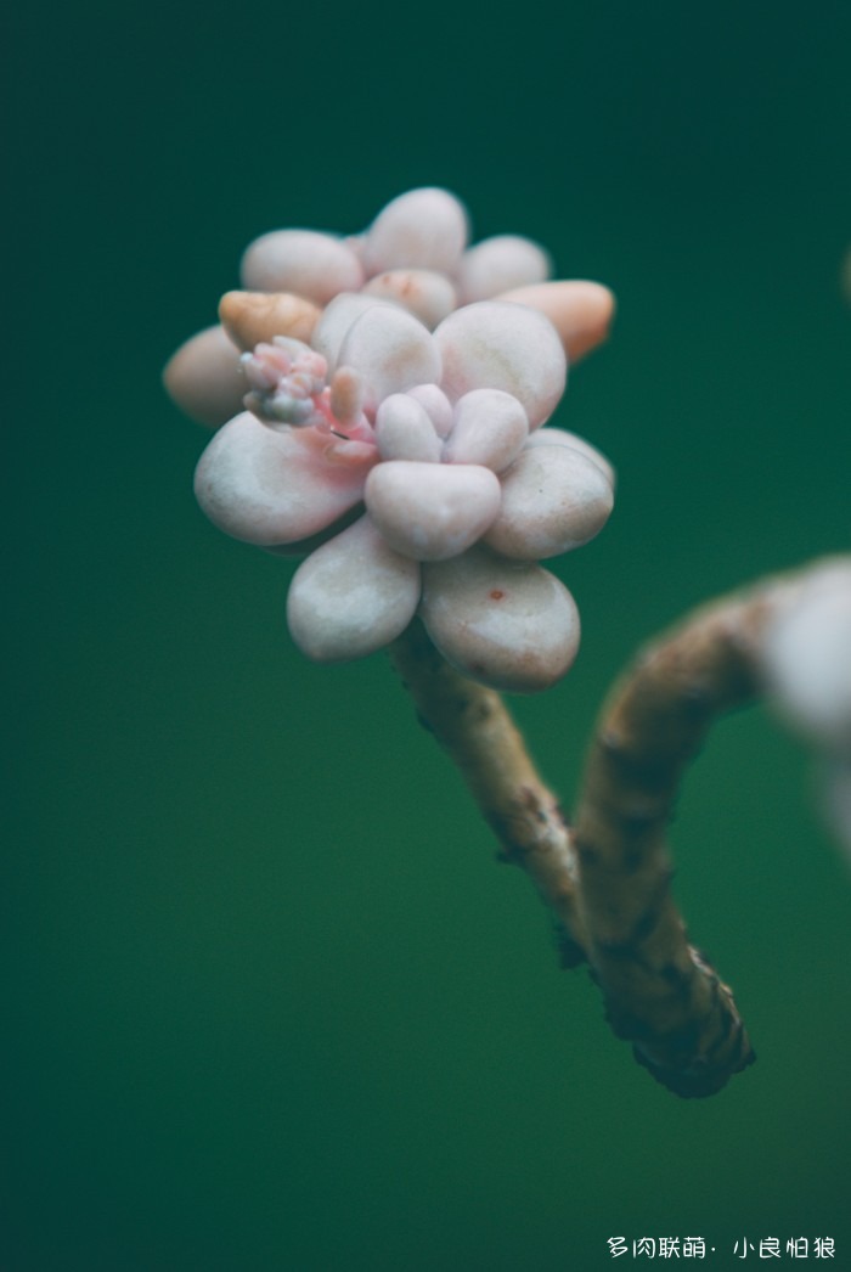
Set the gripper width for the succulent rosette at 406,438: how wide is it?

Approximately 4.1 cm.

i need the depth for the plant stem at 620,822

That's 14.6 cm.

